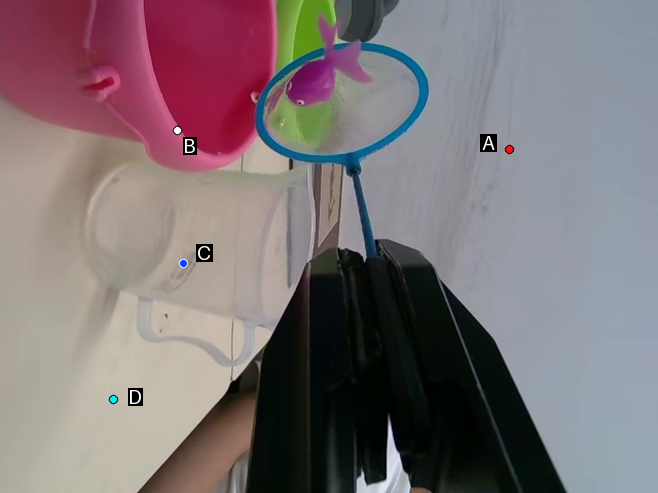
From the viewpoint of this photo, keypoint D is 25.5 cm away.
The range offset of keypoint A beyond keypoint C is 48.8 cm.
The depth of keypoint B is 14.1 cm.
